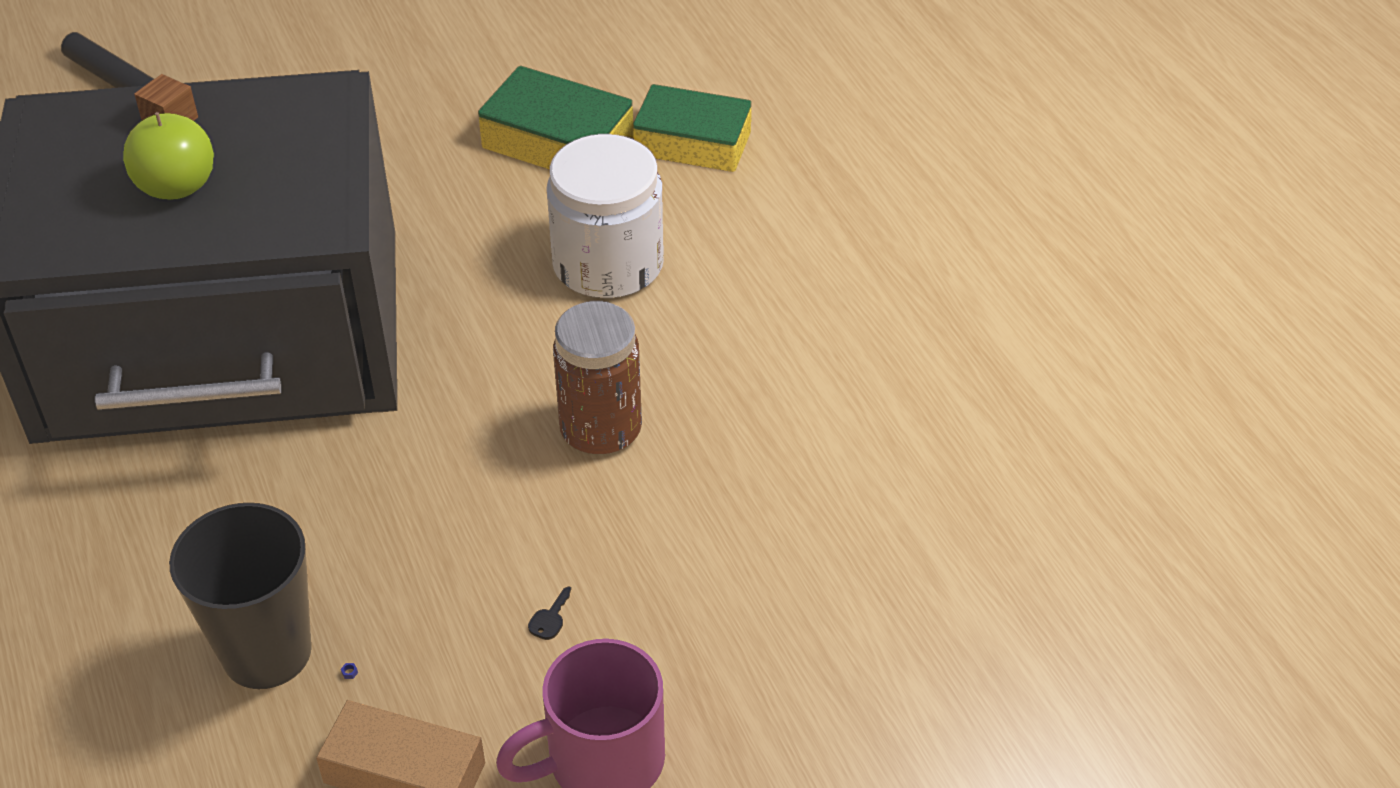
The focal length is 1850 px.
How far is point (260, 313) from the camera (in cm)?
128.4
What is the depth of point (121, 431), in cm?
135.3
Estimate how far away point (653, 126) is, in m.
1.562
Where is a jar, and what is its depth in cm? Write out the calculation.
Location: (597, 377)
Endpoints: (594, 301), (600, 453)
Apparent span = sqrt((600 - 594)^2 + (453 - 301)^2) = 152 px
Physical span ≈ 11.4 cm
Distance from the camera = focal length * physical span / apparent span = 1850 * 11.4 / 152 = 138.8 cm
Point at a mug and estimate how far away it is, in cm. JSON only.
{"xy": [598, 706], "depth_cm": 120.3}
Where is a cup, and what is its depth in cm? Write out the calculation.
Location: (242, 572)
Endpoints: (234, 504), (245, 686)
Apparent span = sqrt((245 - 234)^2 + (686 - 504)^2) = 182 px
Physical span ≈ 12.0 cm
Distance from the camera = focal length * physical span / apparent span = 1850 * 12.0 / 182 = 122.0 cm
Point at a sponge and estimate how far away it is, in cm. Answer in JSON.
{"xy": [548, 116], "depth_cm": 156.3}
